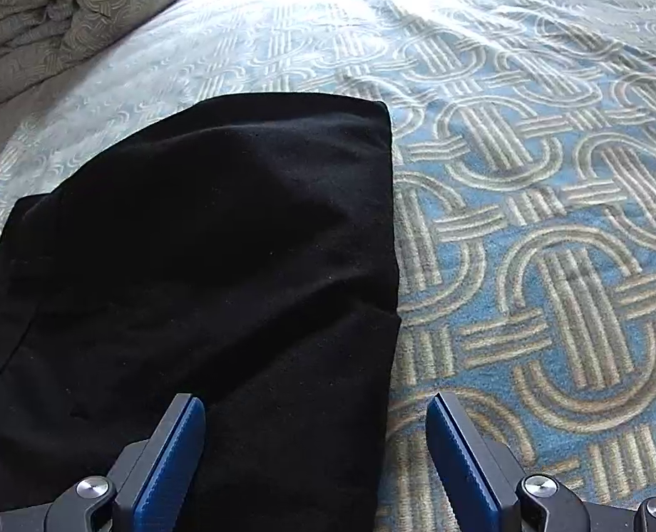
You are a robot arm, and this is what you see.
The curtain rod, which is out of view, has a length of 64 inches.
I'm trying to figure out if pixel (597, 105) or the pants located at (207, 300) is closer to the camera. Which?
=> pants located at (207, 300)
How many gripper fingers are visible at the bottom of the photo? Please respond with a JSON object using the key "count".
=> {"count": 2}
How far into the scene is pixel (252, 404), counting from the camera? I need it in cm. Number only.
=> 15.0
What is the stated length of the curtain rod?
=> The curtain rod is 64 inches long.
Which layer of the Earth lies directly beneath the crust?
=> The mantle lies directly beneath the Earth's crust.
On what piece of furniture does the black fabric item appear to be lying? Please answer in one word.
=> Bed
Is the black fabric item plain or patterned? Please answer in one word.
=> Plain
